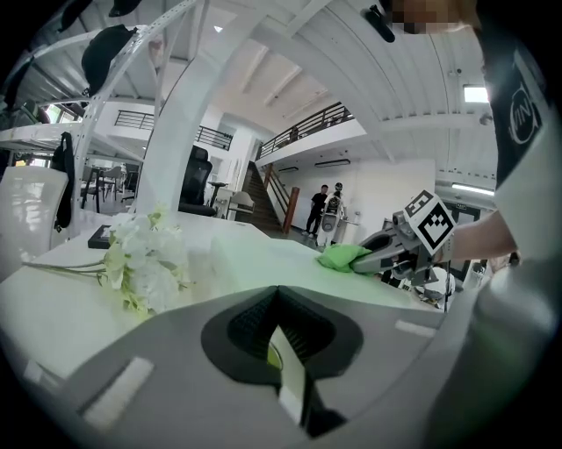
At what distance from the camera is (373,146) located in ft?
7.843

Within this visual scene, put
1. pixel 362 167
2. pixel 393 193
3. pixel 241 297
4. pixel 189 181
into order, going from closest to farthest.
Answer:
pixel 241 297, pixel 189 181, pixel 393 193, pixel 362 167

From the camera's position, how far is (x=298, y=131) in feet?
12.866

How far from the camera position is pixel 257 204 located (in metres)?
4.017

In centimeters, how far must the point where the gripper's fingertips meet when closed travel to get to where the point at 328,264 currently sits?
14.8

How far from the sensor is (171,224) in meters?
0.420

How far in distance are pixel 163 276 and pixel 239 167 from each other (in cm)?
302.3

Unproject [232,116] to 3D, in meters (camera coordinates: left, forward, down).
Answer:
(2.001, 4.748, -4.667)

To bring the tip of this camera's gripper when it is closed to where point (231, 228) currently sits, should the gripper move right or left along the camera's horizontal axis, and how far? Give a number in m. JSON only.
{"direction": "left", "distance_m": 0.230}

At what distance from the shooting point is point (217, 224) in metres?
0.608

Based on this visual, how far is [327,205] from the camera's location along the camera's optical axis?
2.899m

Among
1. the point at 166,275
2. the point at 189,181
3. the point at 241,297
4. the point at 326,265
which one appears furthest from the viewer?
the point at 189,181

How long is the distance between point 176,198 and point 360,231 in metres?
3.540

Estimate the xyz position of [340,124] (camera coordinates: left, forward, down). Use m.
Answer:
(-1.369, 2.347, -2.118)

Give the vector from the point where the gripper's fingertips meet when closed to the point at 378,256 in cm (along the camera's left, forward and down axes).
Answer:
(-16.3, 7.7, 0.6)

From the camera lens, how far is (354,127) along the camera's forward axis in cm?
207.7

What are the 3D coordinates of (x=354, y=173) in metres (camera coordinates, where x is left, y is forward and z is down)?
(-2.113, 3.223, -1.336)

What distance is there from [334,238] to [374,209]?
4.205ft

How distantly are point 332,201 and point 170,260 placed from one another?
120.73 inches

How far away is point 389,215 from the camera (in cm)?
246.0

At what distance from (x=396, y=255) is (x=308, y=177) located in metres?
4.699

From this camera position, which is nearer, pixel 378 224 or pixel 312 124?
pixel 378 224

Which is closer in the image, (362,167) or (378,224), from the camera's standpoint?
(378,224)

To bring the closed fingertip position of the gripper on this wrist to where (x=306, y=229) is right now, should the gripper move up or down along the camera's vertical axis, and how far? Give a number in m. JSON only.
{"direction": "down", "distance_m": 0.200}

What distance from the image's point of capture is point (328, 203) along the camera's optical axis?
2884 millimetres

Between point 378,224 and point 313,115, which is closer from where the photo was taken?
point 378,224

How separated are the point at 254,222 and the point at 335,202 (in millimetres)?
2035
